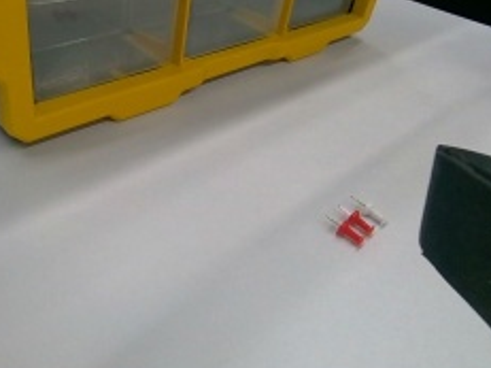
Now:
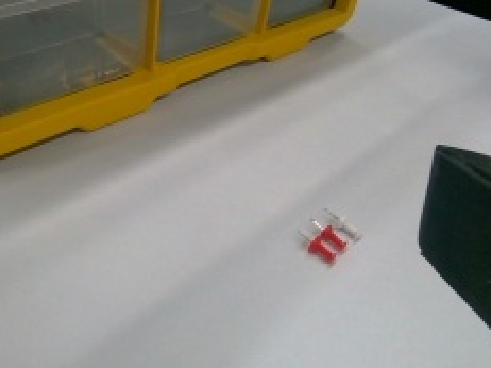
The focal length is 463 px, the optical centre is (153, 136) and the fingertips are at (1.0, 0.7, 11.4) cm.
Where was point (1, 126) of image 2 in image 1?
[38, 111]
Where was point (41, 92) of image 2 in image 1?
[75, 81]
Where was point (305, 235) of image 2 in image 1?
[333, 219]
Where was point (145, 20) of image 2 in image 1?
[175, 15]
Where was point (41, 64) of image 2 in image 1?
[75, 56]
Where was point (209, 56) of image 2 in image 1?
[233, 54]
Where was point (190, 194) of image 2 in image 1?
[218, 181]
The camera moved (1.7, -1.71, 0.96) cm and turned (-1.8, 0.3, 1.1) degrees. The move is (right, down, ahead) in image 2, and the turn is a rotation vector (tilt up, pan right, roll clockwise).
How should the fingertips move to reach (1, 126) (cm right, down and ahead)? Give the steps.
Match in image 1: (38, 111)
Lens distortion: small
With the camera's turn undone = (38, 111) rotated by (1.8, -0.3, -1.1) degrees = (35, 99)
Parallax in x = 35 − 1 = 34 px
Pixels from centre = 35 − 153 = -118 px
Depth = (focal length × move right − pixels from centre × move ahead) ÷ parallax = (463 × 1.7 − (-118) × 0.96) ÷ 34 = (787.1 − (-113.28)) ÷ 34 = 900.38 ÷ 34 = 26.5 cm
Right of the camera = (x − centre x) × depth ÷ focal length = (1 − 153) × 26.5 ÷ 463 = -8.7 cm
Down from the camera = (y − centre y) × depth ÷ focal length = (126 − 136) × 26.5 ÷ 463 = -0.6 cm
From the fingertips = (right, down, depth) − fingertips = (-8.7, -0.6, 26.5) − (1.0, 0.7, 11.4) = (-9.7, -1.3, 15.1) cm
Between the fingers? no
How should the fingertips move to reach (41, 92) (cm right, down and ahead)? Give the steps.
Match in image 1: (75, 81)
Lens distortion: small
With the camera's turn undone = (75, 81) rotated by (1.8, -0.3, -1.1) degrees = (71, 68)
Parallax in x = 71 − 41 = 30 px
Pixels from centre = 71 − 153 = -82 px
Depth = (focal length × move right − pixels from centre × move ahead) ÷ parallax = (463 × 1.7 − (-82) × 0.96) ÷ 30 = (787.1 − (-78.72)) ÷ 30 = 865.82 ÷ 30 = 28.9 cm
Right of the camera = (x − centre x) × depth ÷ focal length = (41 − 153) × 28.9 ÷ 463 = -7.0 cm
Down from the camera = (y − centre y) × depth ÷ focal length = (92 − 136) × 28.9 ÷ 463 = -2.7 cm
From the fingertips = (right, down, depth) − fingertips = (-7.0, -2.7, 28.9) − (1.0, 0.7, 11.4) = (-8.0, -3.4, 17.5) cm
Between the fingers? no
